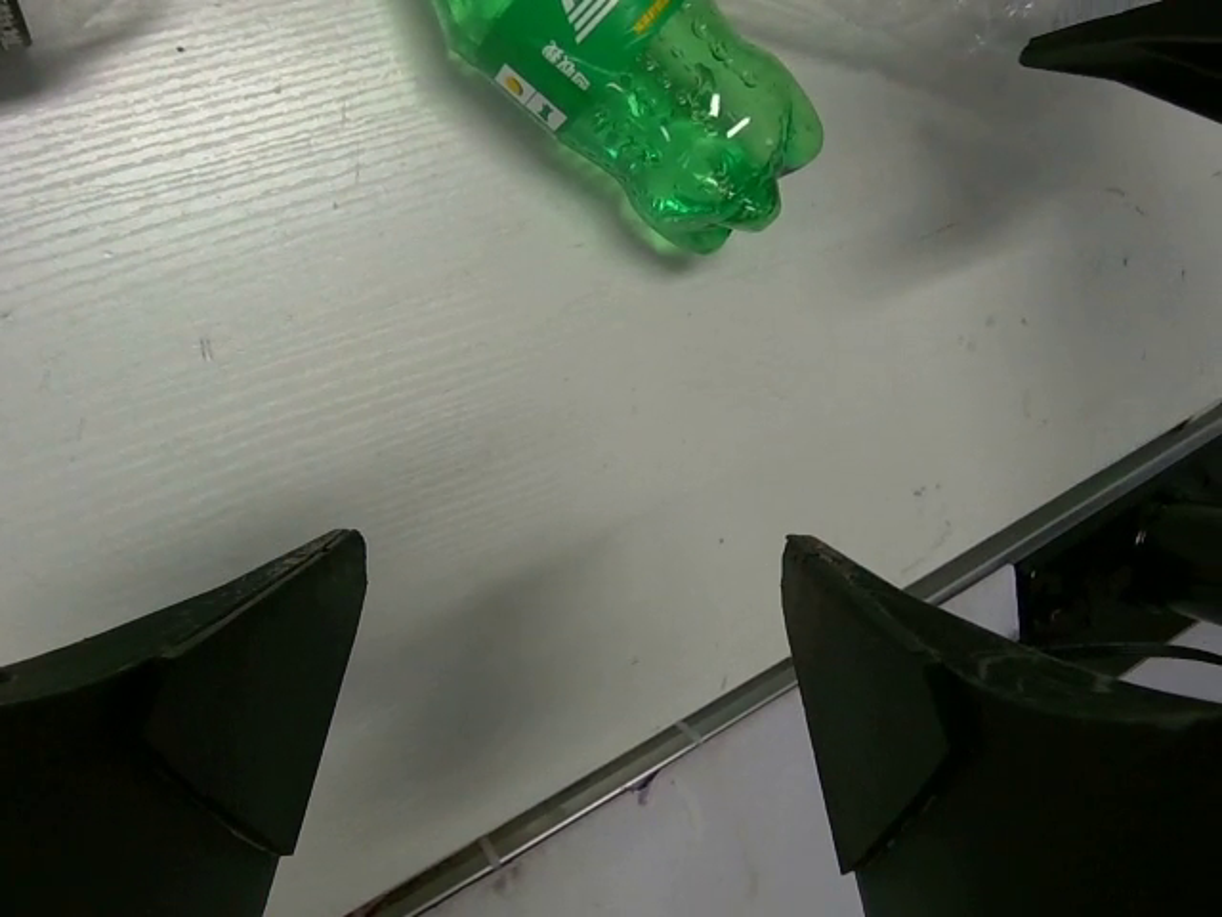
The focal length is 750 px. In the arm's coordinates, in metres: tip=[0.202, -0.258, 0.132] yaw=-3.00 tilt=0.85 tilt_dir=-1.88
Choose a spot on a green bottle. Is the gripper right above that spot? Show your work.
Green bottle: pixel (652, 86)
Going straight down, the gripper lands at: (429, 472)
Gap right in the image ≈ 0.051 m
Gap up in the image ≈ 0.113 m
Image right, in the arm's axes = (cos(yaw), sin(yaw)) = (cos(-3.00), sin(-3.00)) = (-0.990, -0.141)
Image up, in the arm's axes = (-sin(yaw), cos(yaw)) = (0.141, -0.990)
Move = gap right · image right + gap up · image up = 0.051 · (-0.990, -0.141) + 0.113 · (0.141, -0.990) = (-0.035, -0.119) m
New position = tip + move = (0.202, -0.258) + (-0.035, -0.119) = (0.167, -0.377) m
Distance to move = √((-0.035)² + (-0.119)²) = 0.124 m
Lined up (within 0.02 m)? 0.124 ≥ 0.02, so no
